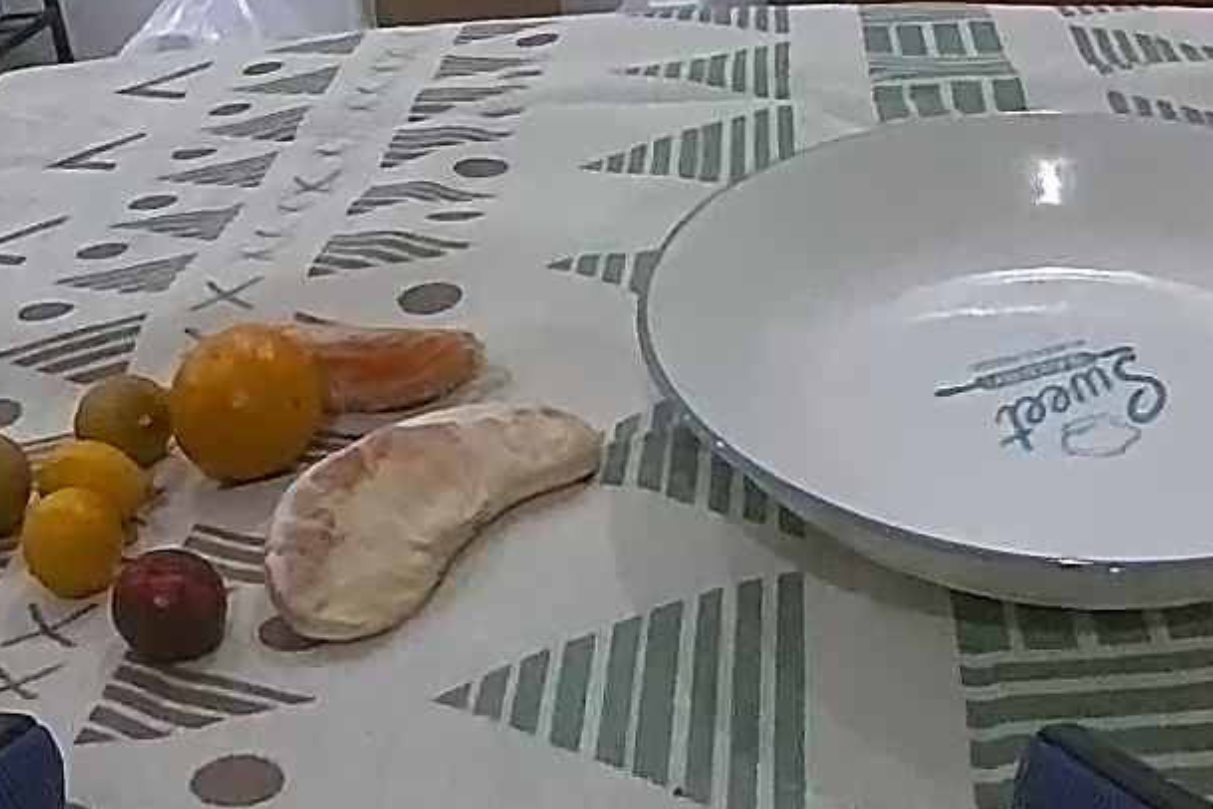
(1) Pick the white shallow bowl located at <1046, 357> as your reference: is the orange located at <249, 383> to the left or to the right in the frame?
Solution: Left.
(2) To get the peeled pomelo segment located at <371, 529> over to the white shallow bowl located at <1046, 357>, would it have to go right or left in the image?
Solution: Right.
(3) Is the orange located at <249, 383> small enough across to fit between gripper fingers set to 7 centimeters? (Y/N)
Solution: Y.
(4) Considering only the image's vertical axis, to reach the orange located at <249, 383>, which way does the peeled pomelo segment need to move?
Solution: Up.
